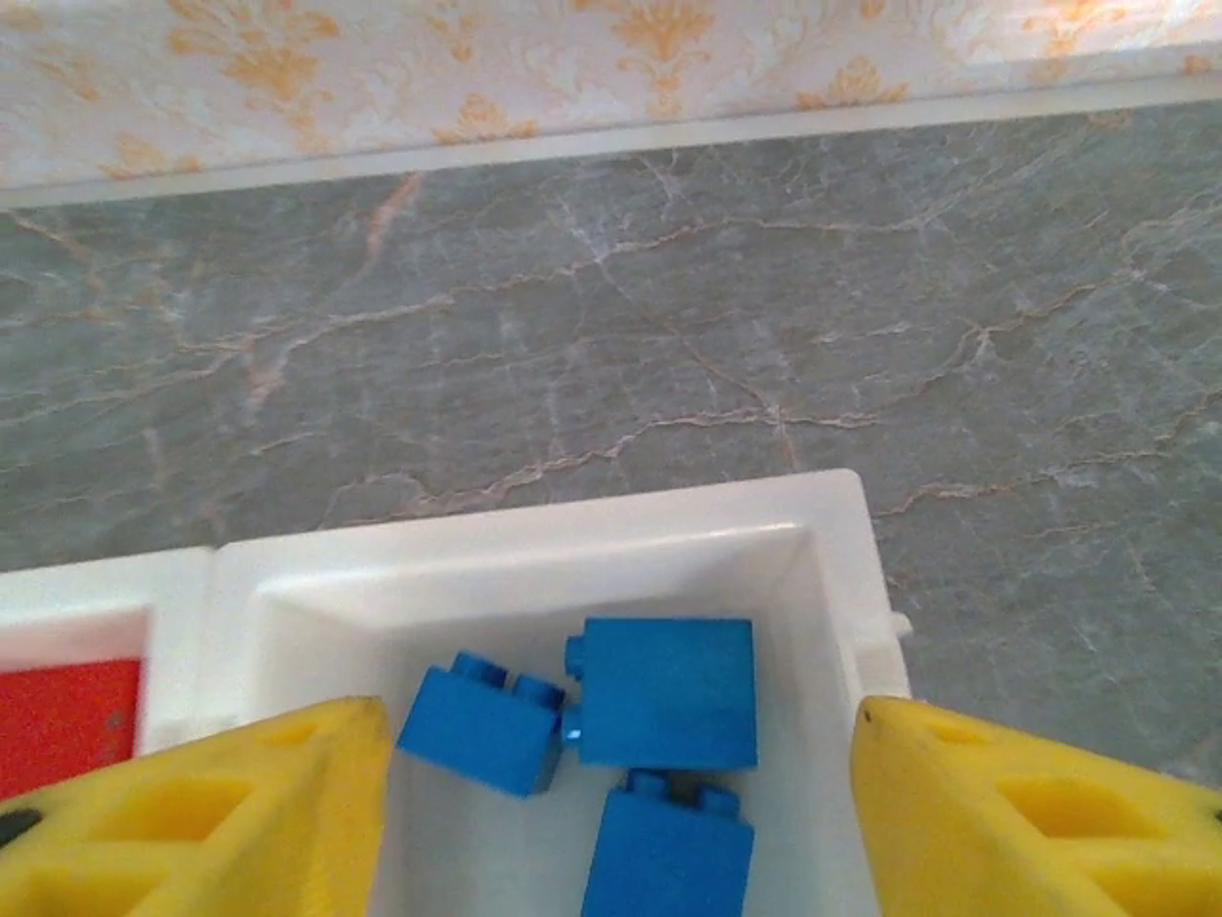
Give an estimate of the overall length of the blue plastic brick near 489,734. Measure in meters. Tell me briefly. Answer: About 0.034 m, I think.
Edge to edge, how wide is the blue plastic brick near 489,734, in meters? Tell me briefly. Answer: 0.024 m
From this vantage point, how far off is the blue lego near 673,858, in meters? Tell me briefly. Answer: Approximately 0.152 m.
